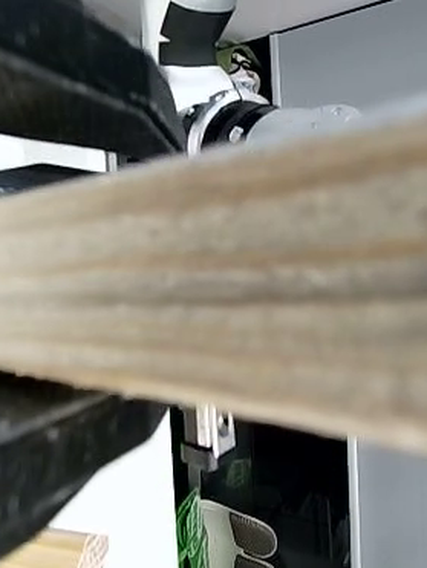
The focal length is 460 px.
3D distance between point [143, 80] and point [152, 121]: 7 mm
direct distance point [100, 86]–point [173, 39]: 289 mm
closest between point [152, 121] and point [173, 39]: Point [152, 121]
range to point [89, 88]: 59 mm
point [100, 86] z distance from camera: 60 mm
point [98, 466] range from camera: 65 mm
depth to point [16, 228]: 62 mm
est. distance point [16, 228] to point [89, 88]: 21 mm
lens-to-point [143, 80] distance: 67 mm
